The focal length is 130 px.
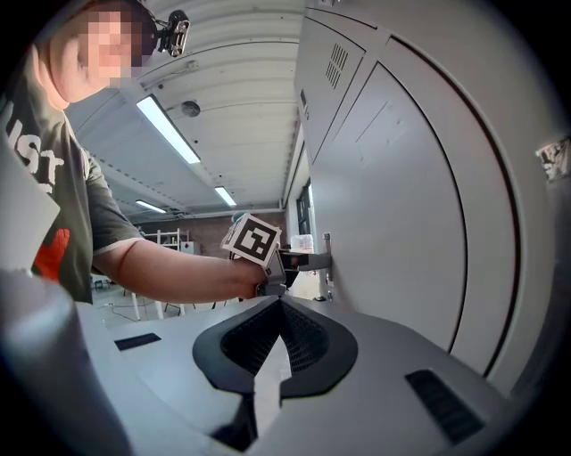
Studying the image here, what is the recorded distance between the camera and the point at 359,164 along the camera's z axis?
5.42 inches

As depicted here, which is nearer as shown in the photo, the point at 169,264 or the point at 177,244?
the point at 169,264

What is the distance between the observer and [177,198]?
3608mm

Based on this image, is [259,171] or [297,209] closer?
[259,171]

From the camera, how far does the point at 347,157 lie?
15.9 cm

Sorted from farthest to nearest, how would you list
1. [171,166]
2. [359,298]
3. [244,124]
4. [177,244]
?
[177,244] → [171,166] → [244,124] → [359,298]

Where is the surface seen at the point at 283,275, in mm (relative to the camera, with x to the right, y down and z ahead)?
(-1, 74, 201)

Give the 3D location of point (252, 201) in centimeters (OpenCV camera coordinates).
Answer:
(-113.1, -92.2, 468.2)

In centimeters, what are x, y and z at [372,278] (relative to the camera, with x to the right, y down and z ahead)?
(9.6, 5.5, 12.6)

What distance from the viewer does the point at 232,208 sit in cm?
441.8

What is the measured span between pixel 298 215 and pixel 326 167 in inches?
149.98

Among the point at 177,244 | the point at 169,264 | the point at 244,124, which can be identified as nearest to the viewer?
the point at 169,264

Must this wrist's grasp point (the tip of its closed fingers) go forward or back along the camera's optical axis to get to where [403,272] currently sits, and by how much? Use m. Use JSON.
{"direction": "back", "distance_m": 0.021}

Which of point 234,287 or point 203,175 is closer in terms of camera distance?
point 234,287

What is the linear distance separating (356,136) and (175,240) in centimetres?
565.6

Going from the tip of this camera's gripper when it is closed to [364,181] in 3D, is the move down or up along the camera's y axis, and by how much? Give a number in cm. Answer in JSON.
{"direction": "up", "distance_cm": 10.5}

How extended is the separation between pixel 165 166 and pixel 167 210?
2428mm

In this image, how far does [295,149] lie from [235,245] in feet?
7.430

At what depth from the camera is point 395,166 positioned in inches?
3.45

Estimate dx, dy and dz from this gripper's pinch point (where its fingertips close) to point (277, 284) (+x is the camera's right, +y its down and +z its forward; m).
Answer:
(-0.003, 0.041, 0.106)

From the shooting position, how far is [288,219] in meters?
4.096

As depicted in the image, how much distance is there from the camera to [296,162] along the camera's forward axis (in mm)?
2420

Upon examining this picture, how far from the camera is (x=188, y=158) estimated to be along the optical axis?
1.624m

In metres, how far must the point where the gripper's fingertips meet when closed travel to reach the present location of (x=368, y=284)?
0.107

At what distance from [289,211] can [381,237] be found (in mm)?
3973

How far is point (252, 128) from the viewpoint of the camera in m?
1.709

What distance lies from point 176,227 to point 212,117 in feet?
14.543
